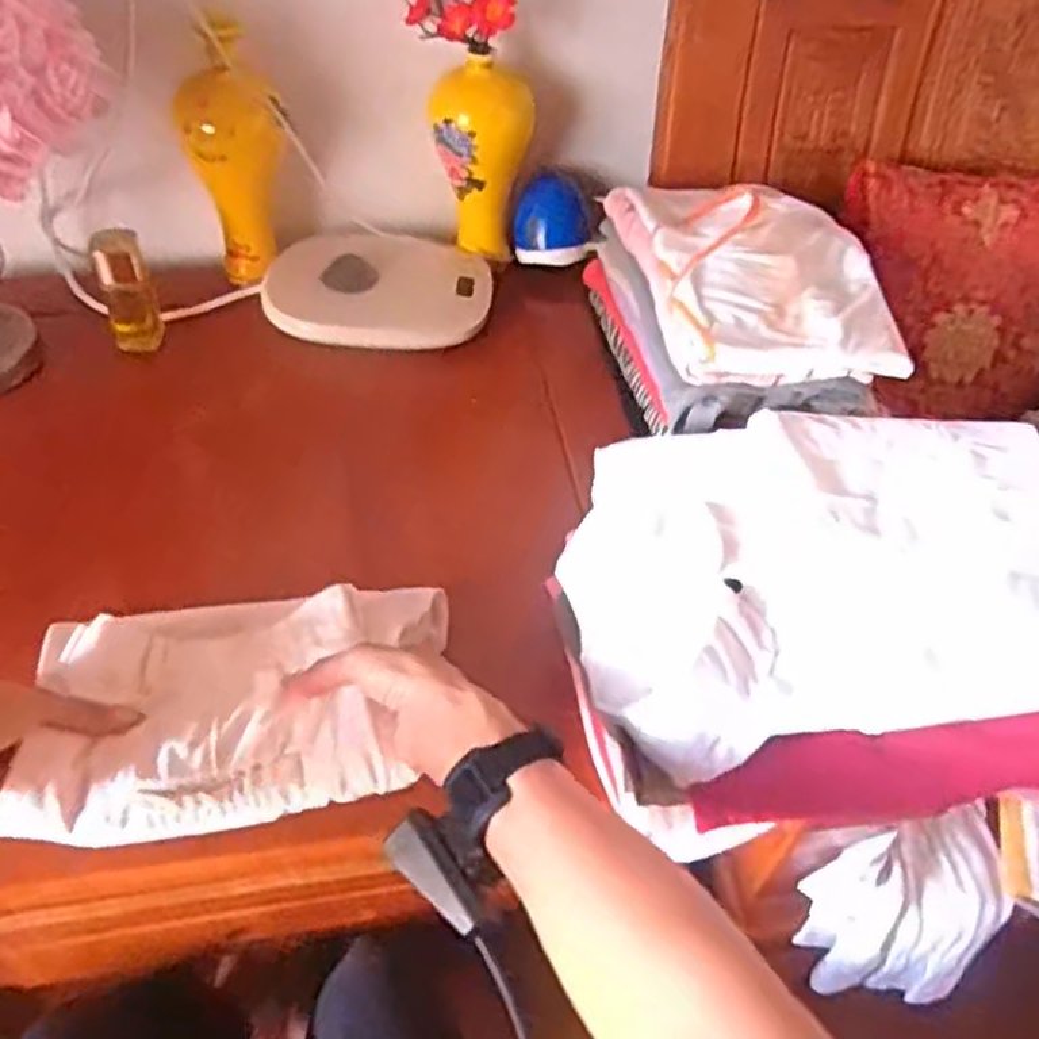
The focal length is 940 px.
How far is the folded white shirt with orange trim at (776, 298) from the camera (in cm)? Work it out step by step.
Edge pixels: (605, 197), (912, 373)
Actual span ≈ 28.9 cm
Span in pixels = √((912 - 605)² + (373 - 197)²) = 354 px
Depth = focal length × actual span / span in pixels = 940 × 28.9 / 354 = 76.7 cm
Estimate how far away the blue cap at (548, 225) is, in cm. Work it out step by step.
Edge pixels: (552, 170), (552, 268)
Actual span ≈ 10.2 cm
Span in pixels = 268 - 170 = 98 px
Depth = focal length × actual span / span in pixels = 940 × 10.2 / 98 = 97.8 cm
